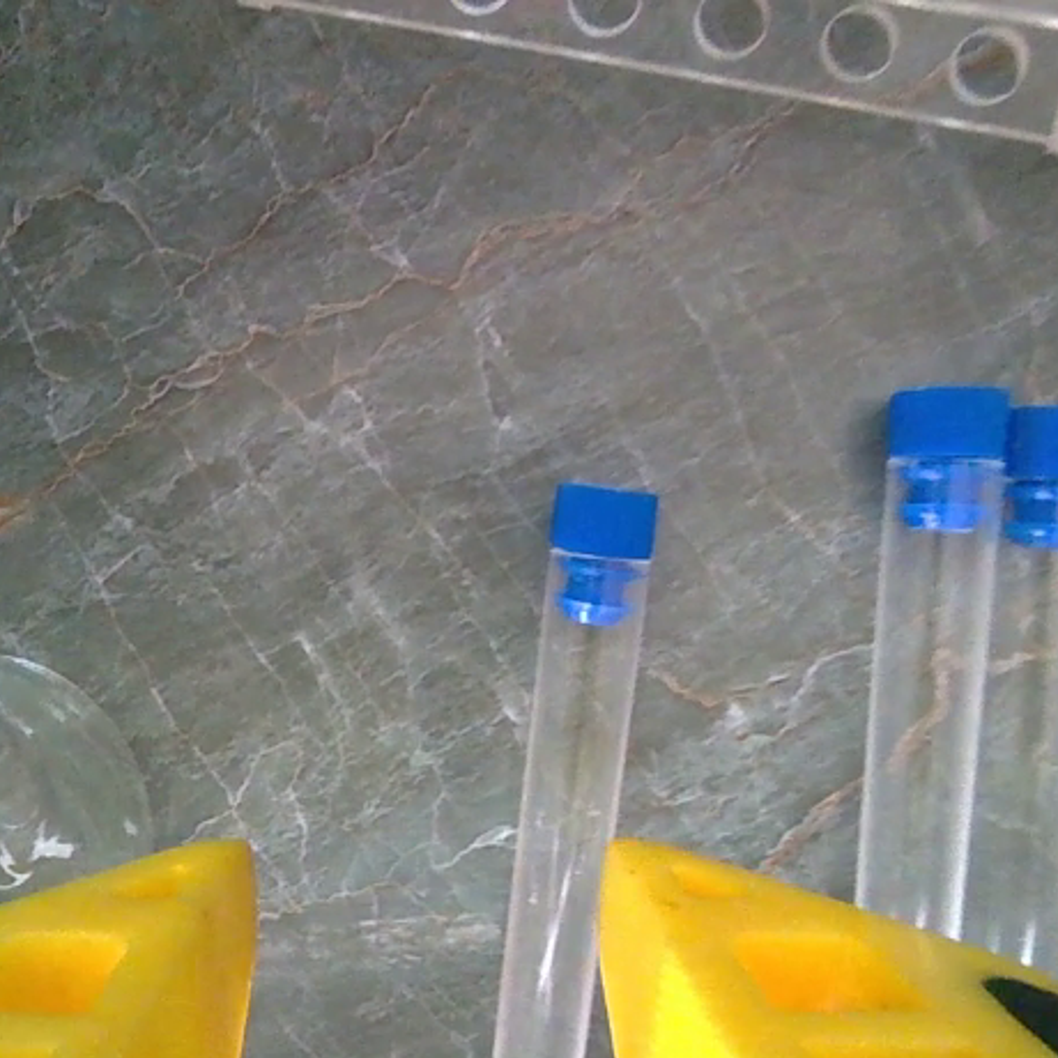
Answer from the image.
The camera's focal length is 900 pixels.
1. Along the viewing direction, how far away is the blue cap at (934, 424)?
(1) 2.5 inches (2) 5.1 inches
(2)
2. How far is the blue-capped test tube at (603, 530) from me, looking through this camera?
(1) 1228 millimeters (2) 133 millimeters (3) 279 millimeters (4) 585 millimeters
(2)
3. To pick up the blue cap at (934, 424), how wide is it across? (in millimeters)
10 millimeters
